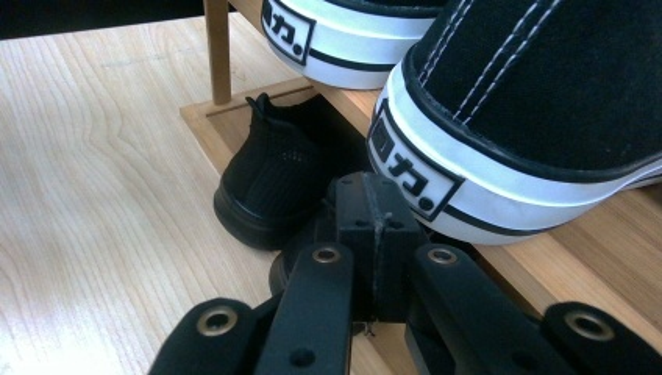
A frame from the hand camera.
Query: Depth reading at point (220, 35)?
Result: 32.0 cm, roughly.
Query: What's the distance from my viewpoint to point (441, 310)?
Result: Its depth is about 6.1 cm.
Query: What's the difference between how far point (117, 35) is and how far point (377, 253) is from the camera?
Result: 35.3 cm behind.
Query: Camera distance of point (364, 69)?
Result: Maybe 13.1 cm.
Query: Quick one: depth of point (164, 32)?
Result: Somewhere near 46.1 cm.
